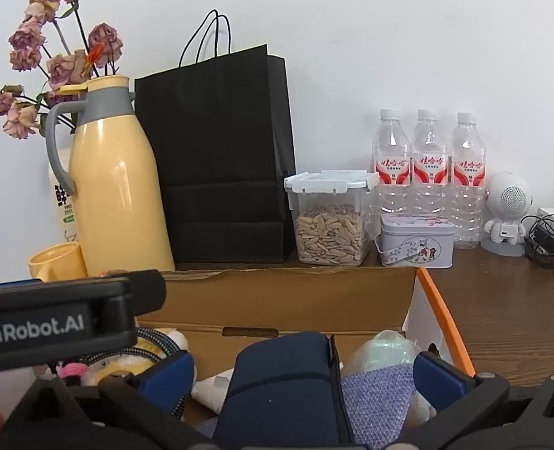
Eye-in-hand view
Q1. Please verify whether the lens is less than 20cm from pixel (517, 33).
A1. no

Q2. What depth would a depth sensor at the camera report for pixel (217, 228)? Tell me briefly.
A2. 53.3cm.

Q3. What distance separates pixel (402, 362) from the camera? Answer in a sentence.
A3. I'd say 17.5cm.

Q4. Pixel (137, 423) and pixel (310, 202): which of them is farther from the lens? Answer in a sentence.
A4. Pixel (310, 202) is the farther one.

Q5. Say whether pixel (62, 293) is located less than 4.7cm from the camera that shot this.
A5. no

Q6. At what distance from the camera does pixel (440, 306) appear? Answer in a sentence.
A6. The camera is 20.7cm from pixel (440, 306).

